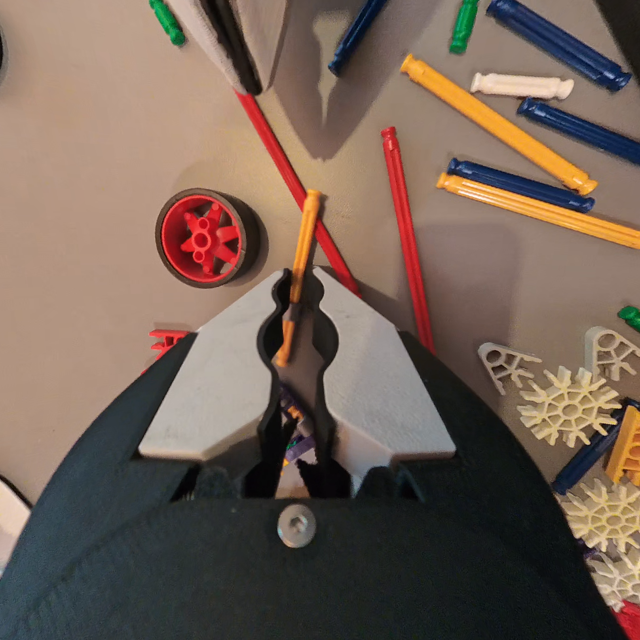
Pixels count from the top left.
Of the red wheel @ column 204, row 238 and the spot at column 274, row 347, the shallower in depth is the spot at column 274, row 347.
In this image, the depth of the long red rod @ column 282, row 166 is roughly 5 inches.
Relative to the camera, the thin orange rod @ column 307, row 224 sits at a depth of 5 inches.
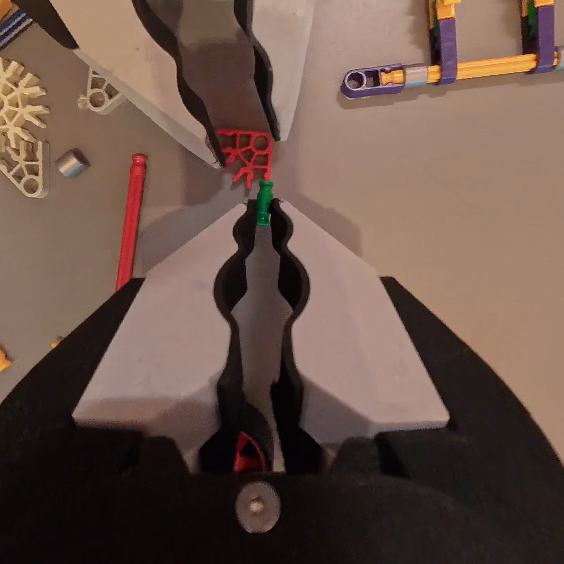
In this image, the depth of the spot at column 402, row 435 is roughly 3 inches.
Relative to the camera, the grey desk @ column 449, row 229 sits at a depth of 7 inches.
